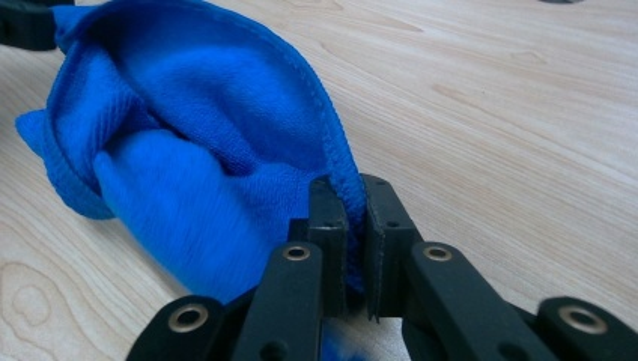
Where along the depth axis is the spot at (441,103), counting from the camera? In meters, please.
0.197m.
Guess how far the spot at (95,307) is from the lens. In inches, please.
5.7in.
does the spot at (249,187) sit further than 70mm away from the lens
Yep.
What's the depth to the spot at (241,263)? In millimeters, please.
104mm.
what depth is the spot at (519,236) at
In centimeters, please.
14.4cm.
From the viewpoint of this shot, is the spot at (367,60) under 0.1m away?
Nope.
